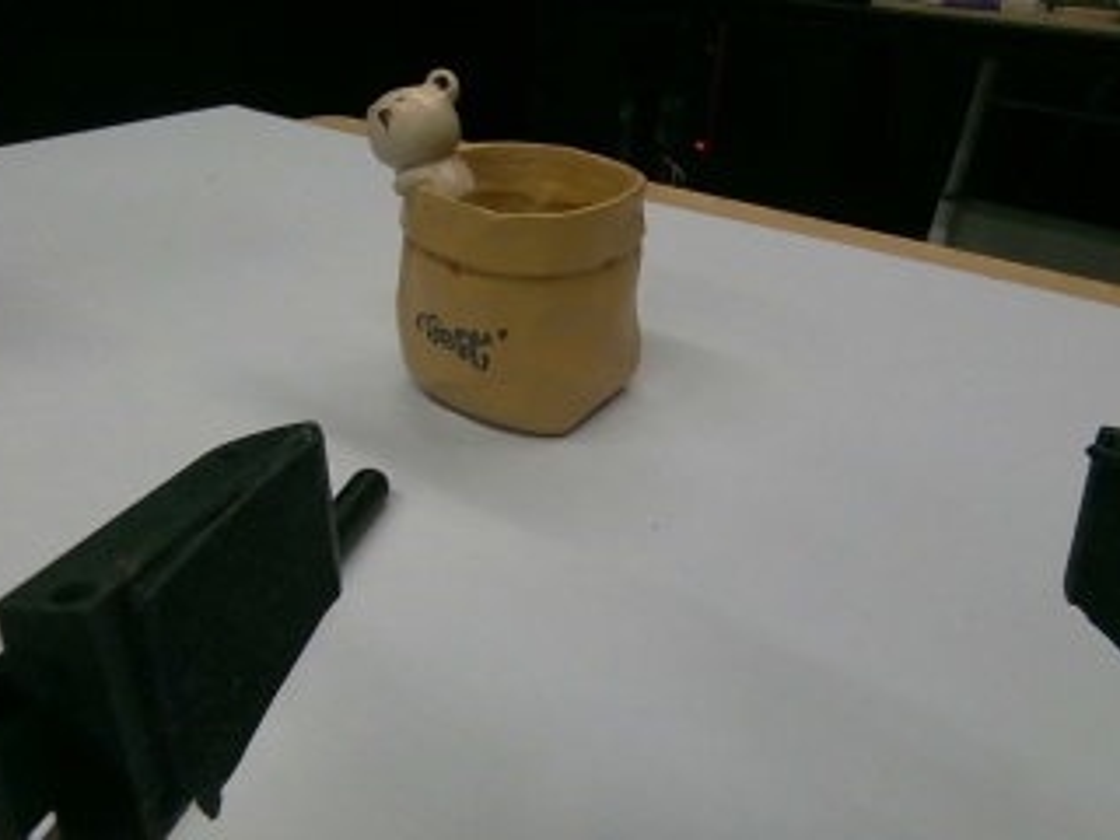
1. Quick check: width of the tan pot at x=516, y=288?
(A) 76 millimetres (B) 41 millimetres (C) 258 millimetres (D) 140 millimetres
(A)
